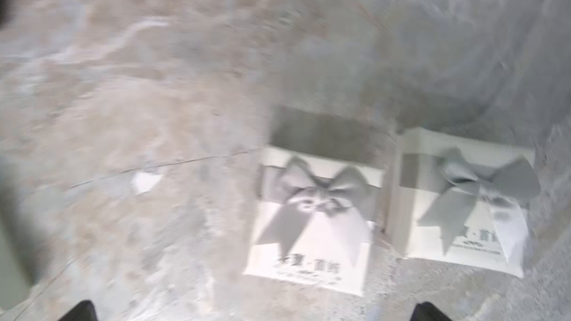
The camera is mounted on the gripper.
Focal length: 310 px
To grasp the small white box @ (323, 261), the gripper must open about 7 cm.
